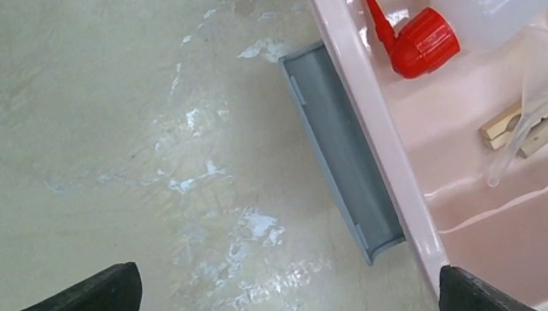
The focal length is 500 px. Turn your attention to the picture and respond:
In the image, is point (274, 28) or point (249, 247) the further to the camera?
point (249, 247)

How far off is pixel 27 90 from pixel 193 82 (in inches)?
4.40

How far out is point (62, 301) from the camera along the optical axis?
0.360 feet

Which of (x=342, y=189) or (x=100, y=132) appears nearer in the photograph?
(x=342, y=189)

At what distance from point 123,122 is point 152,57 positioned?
4.9cm

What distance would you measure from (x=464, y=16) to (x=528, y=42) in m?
0.08

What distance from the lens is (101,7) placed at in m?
0.34

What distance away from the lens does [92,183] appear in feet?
1.19

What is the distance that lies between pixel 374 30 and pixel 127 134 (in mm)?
183

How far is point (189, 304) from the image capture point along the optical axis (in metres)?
0.38

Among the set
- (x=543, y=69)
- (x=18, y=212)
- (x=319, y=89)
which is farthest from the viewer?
(x=18, y=212)

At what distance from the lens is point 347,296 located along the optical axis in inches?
14.68

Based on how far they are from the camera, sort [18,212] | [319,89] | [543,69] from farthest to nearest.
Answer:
[18,212]
[543,69]
[319,89]

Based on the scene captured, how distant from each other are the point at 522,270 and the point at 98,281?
216 millimetres

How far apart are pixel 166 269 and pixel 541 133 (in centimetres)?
29.0

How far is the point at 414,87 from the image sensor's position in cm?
34.6

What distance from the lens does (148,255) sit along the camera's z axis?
0.37m

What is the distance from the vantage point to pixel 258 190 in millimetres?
361

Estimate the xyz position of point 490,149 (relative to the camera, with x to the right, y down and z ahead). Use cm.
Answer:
(15.7, -0.4, 35.3)

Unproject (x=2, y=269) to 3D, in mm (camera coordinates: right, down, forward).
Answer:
(-197, 84, 375)

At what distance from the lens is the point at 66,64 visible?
13.79 inches

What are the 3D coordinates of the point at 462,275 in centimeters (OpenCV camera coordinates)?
(4.8, 3.0, 12.2)
